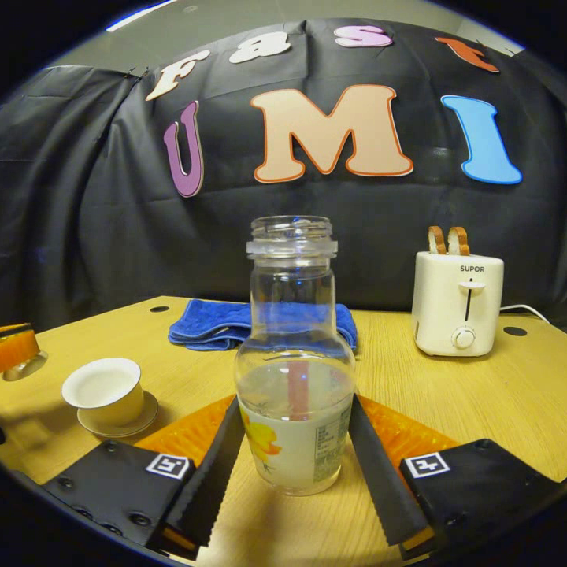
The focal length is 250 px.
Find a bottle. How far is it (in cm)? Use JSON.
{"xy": [294, 357], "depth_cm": 10.2}
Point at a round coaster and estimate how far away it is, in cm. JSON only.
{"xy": [150, 410], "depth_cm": 18.2}
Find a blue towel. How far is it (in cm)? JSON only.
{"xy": [213, 325], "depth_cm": 39.4}
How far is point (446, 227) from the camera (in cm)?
46.3
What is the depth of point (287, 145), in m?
0.502
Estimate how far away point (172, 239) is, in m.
0.670
